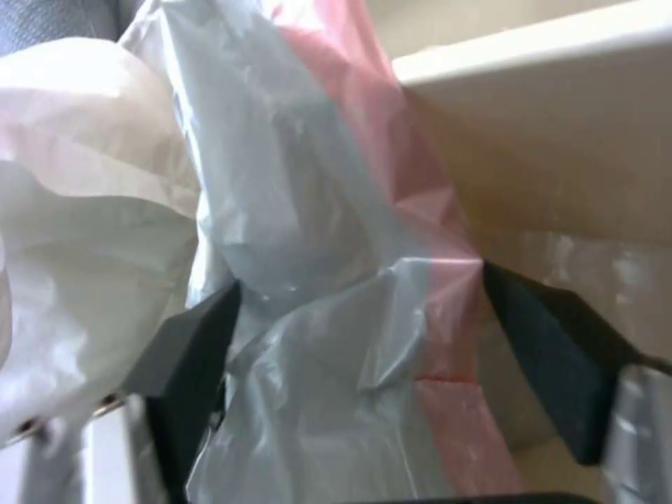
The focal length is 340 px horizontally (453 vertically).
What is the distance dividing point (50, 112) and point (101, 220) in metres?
0.071

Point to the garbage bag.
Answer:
(315, 294)

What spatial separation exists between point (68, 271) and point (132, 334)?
0.076 m

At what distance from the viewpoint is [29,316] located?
11.46 inches

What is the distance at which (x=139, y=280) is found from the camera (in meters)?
0.338

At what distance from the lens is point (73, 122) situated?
25.0cm

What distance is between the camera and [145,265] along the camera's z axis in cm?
33.3

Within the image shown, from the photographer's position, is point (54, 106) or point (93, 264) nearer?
point (54, 106)

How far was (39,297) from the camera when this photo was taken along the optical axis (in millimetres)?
290

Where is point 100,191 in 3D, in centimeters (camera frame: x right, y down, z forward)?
(-18.0, -3.5, 25.7)

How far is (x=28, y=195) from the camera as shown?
0.236m

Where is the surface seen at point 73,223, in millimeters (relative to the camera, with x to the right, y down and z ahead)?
(-213, -18, 272)

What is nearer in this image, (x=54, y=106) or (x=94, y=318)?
(x=54, y=106)

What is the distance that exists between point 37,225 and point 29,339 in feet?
0.298

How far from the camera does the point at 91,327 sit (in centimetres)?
31.7

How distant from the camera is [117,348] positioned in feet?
1.093

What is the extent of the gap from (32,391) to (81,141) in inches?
6.99
